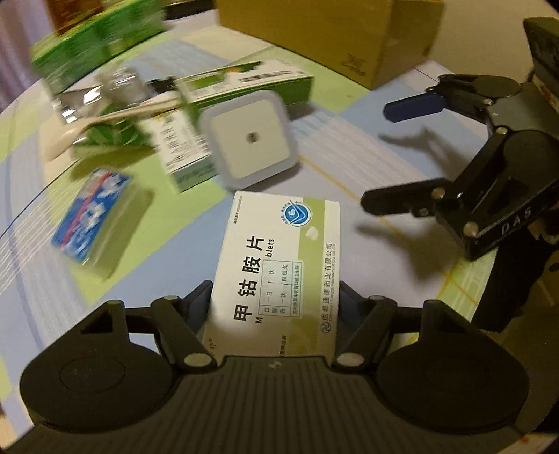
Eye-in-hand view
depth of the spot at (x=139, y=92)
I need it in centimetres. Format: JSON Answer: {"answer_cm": 23.6}
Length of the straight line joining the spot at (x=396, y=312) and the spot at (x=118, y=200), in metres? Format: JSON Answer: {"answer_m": 0.182}
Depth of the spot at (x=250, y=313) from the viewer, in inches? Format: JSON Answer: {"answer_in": 4.7}
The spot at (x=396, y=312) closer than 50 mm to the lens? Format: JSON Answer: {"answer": false}
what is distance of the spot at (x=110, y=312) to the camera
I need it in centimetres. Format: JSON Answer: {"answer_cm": 7.5}
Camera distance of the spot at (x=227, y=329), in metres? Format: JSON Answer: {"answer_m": 0.115}
